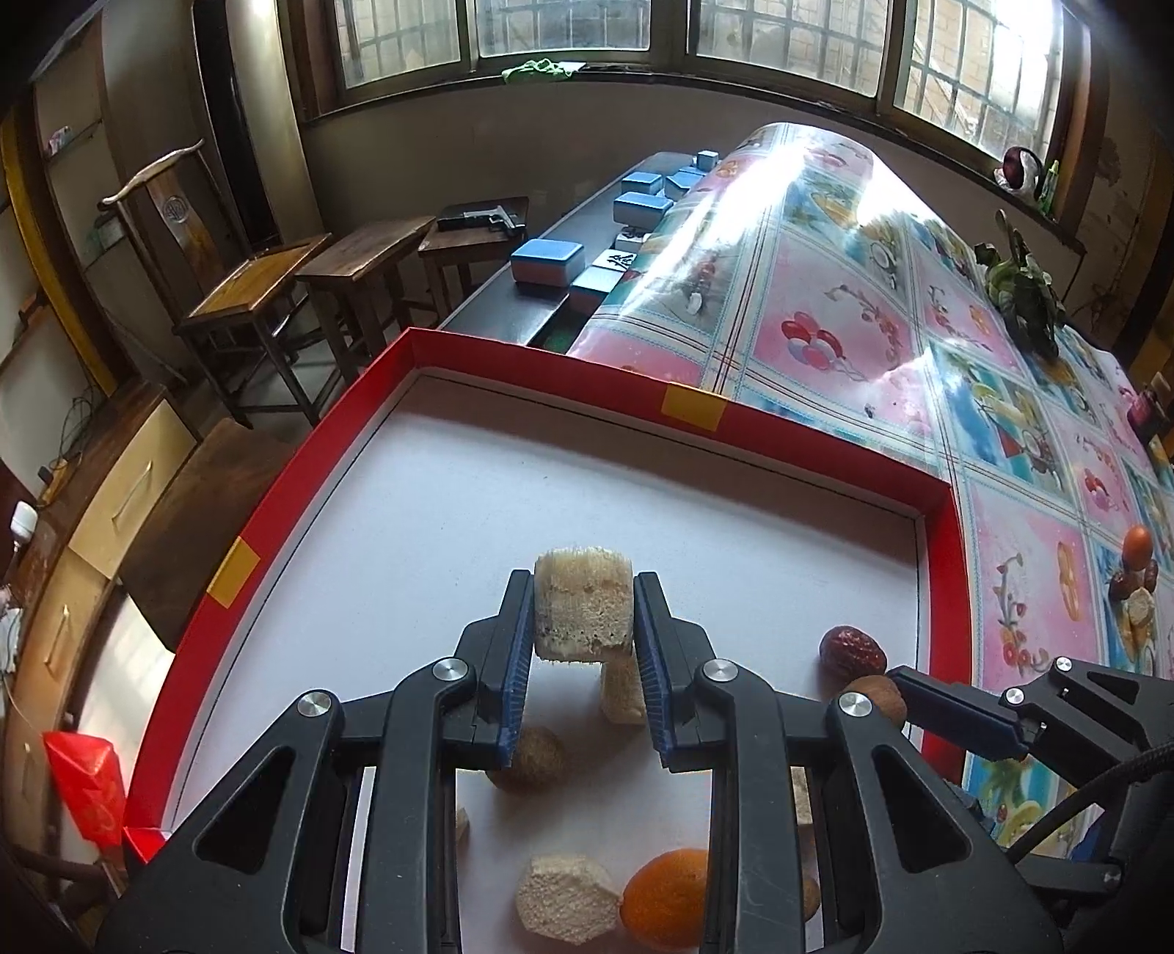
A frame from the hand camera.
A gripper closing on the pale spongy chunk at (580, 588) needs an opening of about 24 mm.
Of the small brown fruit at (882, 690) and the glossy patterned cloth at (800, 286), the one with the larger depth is the glossy patterned cloth.
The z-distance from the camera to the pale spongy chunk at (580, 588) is 107 mm.
